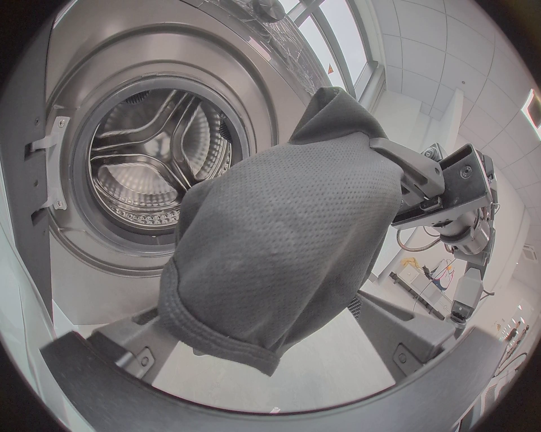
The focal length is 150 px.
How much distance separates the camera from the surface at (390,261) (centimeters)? Roughly 135.4 centimeters.
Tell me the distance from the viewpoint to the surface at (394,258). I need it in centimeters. I'd estimate 135.6 centimeters.
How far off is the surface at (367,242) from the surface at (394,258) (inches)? Looks like 77.6 inches.
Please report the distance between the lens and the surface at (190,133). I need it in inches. Maybe 16.5 inches.
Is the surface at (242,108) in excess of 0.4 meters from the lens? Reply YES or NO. NO
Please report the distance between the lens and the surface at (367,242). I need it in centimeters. 7.0 centimeters.
